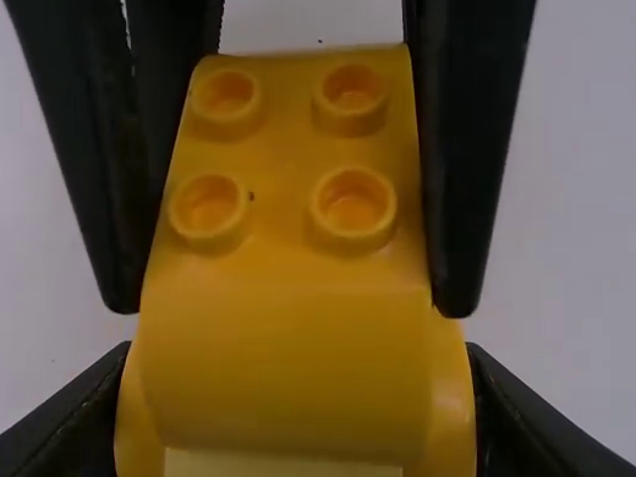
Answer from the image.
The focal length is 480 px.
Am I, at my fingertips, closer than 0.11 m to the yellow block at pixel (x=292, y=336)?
Yep.

